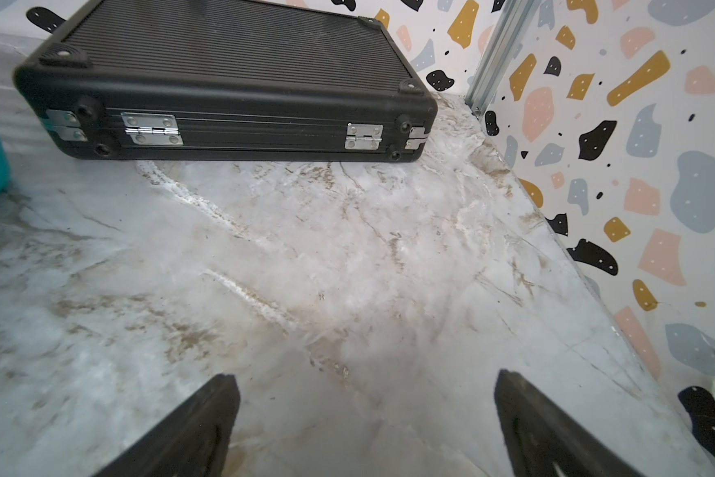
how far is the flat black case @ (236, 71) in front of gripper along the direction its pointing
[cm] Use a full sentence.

The fingertips would come level with the flat black case @ (236, 71) after a forward move of 18.0 cm.

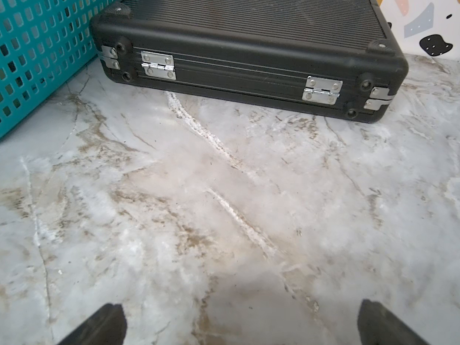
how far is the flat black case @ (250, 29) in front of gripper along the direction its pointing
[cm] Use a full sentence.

The fingertips would come level with the flat black case @ (250, 29) after a forward move of 20.8 cm.

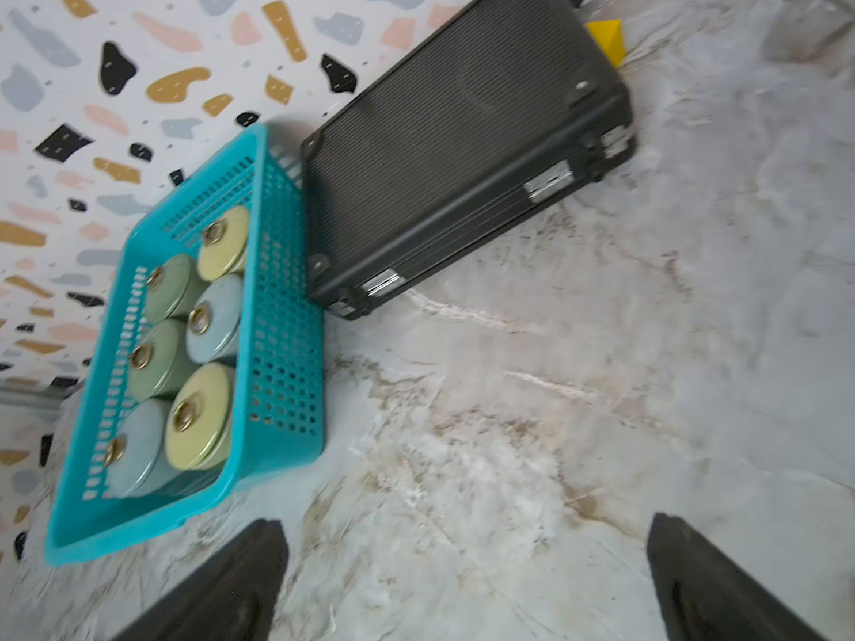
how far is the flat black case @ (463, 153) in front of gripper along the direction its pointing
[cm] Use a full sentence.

The fingertips would come level with the flat black case @ (463, 153) after a forward move of 26.1 cm.

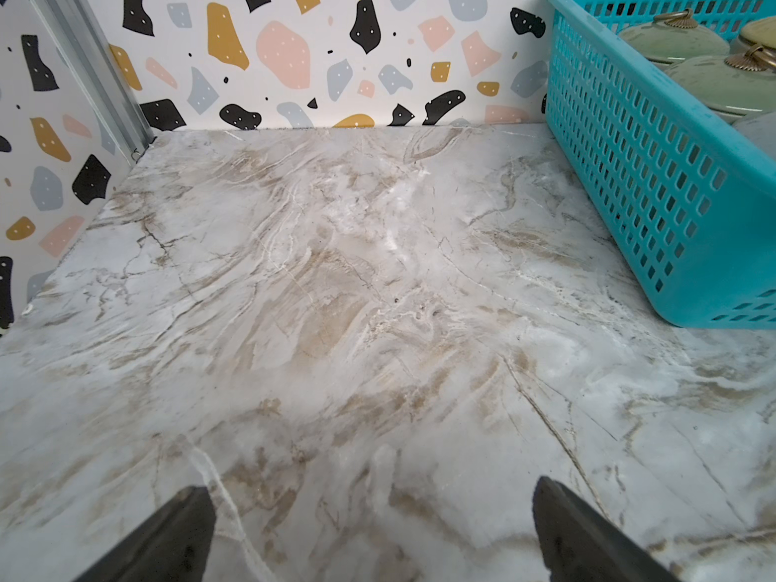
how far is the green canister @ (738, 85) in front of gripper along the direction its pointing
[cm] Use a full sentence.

The fingertips would come level with the green canister @ (738, 85) after a forward move of 17.1 cm.

